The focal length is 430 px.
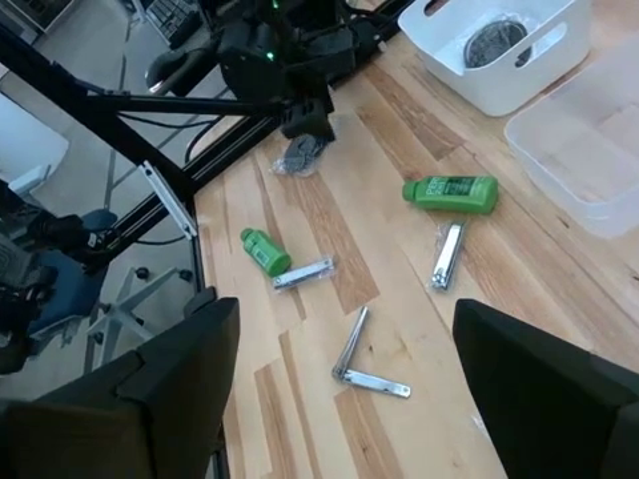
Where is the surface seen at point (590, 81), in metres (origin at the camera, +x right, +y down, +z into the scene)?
(0.274, -0.160, 0.442)

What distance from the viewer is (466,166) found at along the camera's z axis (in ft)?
1.60

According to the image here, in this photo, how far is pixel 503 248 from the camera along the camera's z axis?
1.364 ft

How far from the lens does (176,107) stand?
26.83 inches

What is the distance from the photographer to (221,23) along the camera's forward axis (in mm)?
472

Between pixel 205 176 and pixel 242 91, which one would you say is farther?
pixel 205 176

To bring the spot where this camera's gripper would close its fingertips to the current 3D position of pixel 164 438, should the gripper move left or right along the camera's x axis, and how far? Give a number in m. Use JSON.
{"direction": "left", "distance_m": 0.031}

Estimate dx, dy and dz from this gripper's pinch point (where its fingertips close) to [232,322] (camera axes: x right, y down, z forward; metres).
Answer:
(-0.027, 0.000, -0.011)

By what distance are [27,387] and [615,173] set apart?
295.9 cm

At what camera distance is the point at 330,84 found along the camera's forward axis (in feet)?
2.38

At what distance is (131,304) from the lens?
85.13 inches

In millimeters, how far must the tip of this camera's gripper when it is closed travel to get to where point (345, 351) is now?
350

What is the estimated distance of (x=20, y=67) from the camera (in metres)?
0.58

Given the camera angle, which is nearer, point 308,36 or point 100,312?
point 308,36

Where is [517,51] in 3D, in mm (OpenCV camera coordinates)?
(195, -186, 429)

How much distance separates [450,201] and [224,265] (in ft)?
1.13

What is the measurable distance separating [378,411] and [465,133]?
1.080ft

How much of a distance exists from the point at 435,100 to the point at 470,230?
0.21 meters

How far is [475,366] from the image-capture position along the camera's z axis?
0.314 feet

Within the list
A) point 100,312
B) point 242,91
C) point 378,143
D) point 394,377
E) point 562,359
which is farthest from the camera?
point 100,312

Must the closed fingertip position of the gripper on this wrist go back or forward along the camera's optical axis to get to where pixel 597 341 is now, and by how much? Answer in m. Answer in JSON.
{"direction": "forward", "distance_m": 0.227}

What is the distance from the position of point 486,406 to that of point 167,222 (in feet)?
2.68

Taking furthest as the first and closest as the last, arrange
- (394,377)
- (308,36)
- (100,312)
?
(100,312)
(308,36)
(394,377)

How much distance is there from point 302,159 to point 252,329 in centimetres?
26.9

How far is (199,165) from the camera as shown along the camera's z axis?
0.80m

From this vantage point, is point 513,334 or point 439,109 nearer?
point 513,334

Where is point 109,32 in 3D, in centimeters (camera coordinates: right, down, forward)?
(-207.3, -204.6, 416.1)
